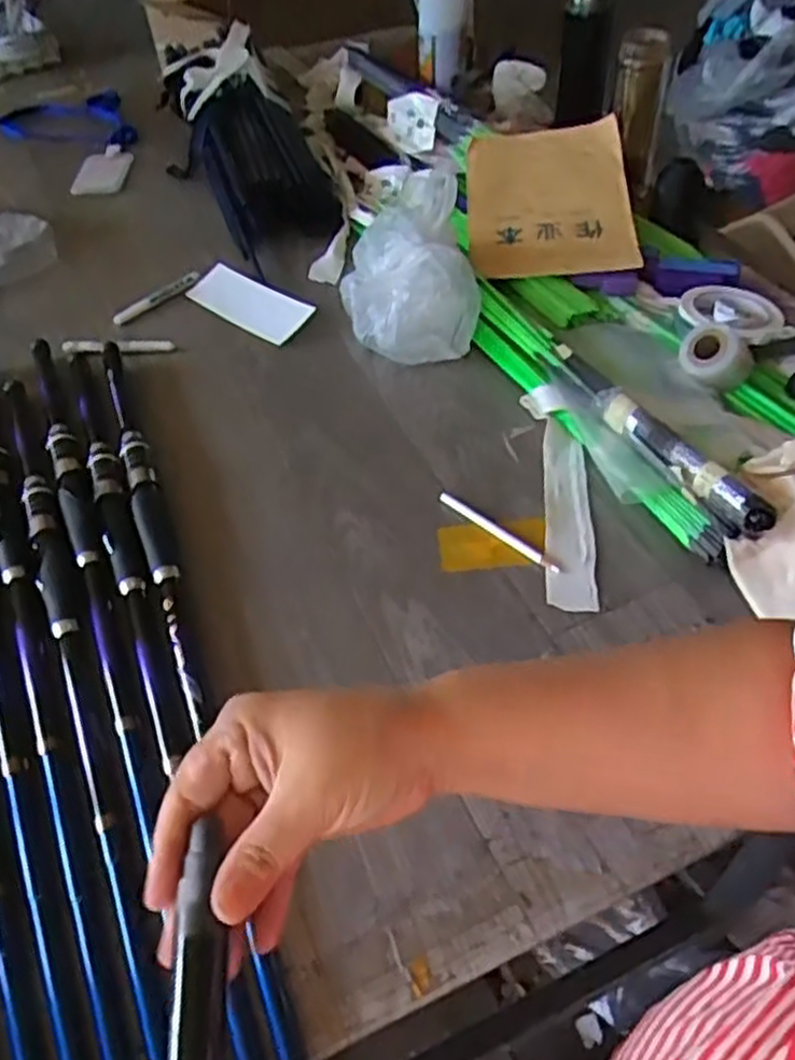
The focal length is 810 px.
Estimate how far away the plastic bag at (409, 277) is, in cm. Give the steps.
Opposite edges: (412, 172), (412, 366)
Actual span across the view ~ 21.3 cm
Span in pixels = 366 - 172 = 194 px
Depth = focal length * actual span / span in pixels = 810 * 21.3 / 194 = 88.9 cm
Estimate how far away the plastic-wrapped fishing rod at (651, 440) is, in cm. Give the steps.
Opposite edges: (555, 353), (773, 526)
Actual span across the view ~ 24.2 cm
Span in pixels = sqrt((773 - 555)**2 + (526 - 353)**2) = 278 px
Depth = focal length * actual span / span in pixels = 810 * 24.2 / 278 = 70.5 cm
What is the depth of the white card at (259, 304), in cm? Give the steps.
Opposite edges: (198, 281), (301, 328)
Actual span across the view ~ 13.4 cm
Span in pixels = sqrt((301 - 198)**2 + (328 - 281)**2) = 113 px
Depth = focal length * actual span / span in pixels = 810 * 13.4 / 113 = 96.1 cm
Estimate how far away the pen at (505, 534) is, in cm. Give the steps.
Opposite edges: (439, 495), (560, 571)
Actual span across the view ~ 12.2 cm
Span in pixels = sqrt((560 - 439)**2 + (571 - 495)**2) = 143 px
Depth = focal length * actual span / span in pixels = 810 * 12.2 / 143 = 69.1 cm
